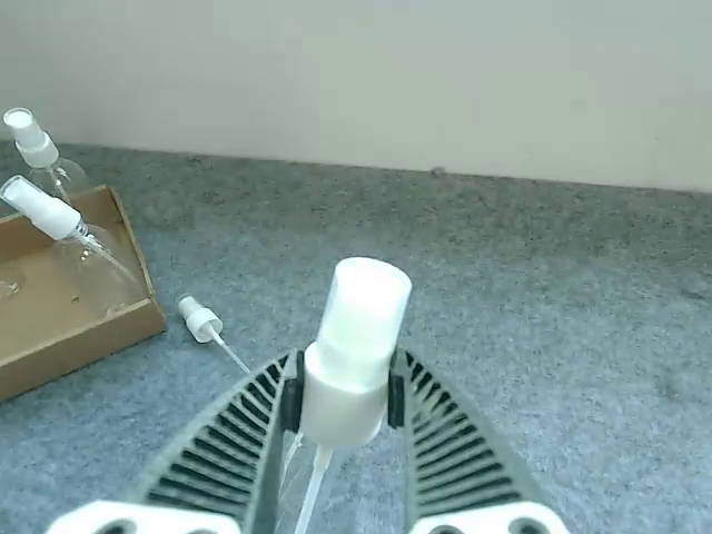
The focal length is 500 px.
- deeper of point (594, 493) and point (655, 247): point (655, 247)
- depth to point (534, 367) (centimetres): 37.6
- front-most of point (45, 140), point (234, 77): point (45, 140)
- point (461, 199) distance from viewpoint (centimetres): 49.3
